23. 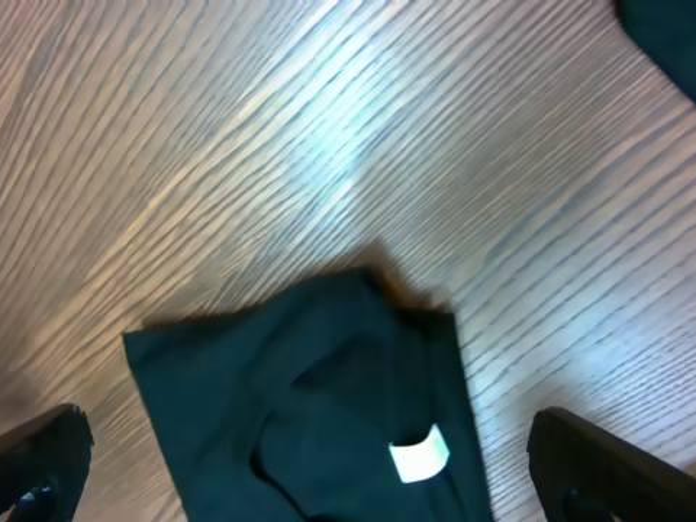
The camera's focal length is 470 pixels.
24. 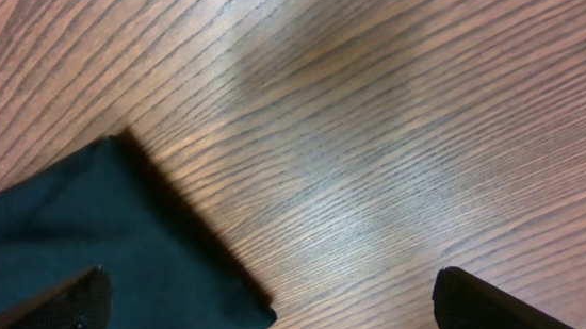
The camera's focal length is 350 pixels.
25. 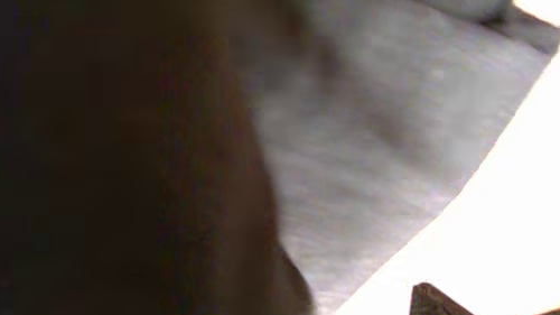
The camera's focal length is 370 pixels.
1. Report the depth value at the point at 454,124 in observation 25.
15.4 centimeters, roughly.
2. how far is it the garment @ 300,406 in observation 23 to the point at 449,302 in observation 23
About 11.5 centimeters.
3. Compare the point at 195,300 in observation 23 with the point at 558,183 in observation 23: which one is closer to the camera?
the point at 558,183 in observation 23
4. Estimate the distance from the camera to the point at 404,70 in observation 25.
Around 13.4 centimeters.
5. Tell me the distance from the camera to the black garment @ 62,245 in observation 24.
About 26.2 centimeters.
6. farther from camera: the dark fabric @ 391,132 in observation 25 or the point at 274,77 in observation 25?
It would be the dark fabric @ 391,132 in observation 25.
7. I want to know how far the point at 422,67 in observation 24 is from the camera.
About 19.8 centimeters from the camera.
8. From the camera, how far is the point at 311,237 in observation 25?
I'd estimate 18.9 centimeters.
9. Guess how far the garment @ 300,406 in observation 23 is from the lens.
It's 29.9 centimeters away.
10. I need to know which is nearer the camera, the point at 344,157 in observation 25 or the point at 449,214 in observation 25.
Looks like the point at 344,157 in observation 25.
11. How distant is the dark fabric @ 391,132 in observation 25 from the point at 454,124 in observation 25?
It's about 2.9 centimeters.
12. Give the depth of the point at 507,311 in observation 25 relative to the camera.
About 28.5 centimeters.
